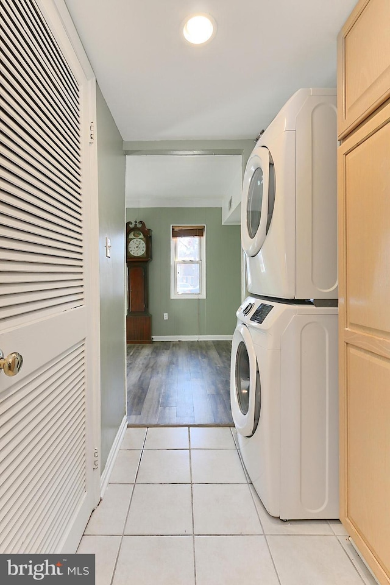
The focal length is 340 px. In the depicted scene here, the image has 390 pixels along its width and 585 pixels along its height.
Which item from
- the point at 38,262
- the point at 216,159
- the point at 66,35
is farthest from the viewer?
the point at 216,159

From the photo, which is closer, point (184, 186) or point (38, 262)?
point (38, 262)

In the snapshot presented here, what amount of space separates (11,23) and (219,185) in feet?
13.1

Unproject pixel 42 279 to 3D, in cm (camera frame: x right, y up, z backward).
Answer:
(-47, 4, -106)

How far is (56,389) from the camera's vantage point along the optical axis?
1.16 m

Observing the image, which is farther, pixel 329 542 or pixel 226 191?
pixel 226 191

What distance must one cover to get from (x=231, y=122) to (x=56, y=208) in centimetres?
148

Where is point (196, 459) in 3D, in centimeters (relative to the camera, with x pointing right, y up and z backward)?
(1, -100, -203)

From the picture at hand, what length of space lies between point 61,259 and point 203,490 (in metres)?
1.35

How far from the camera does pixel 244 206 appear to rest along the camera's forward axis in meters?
1.99

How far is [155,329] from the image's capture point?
5691mm

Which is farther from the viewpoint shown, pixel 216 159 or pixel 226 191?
pixel 226 191

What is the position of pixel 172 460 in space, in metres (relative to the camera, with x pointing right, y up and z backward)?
(-0.14, -1.00, -2.02)

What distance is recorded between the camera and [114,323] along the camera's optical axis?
2154mm

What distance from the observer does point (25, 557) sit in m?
0.89

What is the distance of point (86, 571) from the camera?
109cm

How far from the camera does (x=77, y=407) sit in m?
1.40

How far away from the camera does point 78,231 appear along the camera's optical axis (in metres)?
1.45

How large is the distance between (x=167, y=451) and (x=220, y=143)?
7.03ft

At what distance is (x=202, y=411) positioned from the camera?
2760mm

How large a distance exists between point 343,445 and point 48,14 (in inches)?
73.9

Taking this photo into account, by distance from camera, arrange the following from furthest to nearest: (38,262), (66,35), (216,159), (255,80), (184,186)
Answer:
(184,186)
(216,159)
(255,80)
(66,35)
(38,262)

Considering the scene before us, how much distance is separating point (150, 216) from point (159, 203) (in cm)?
26
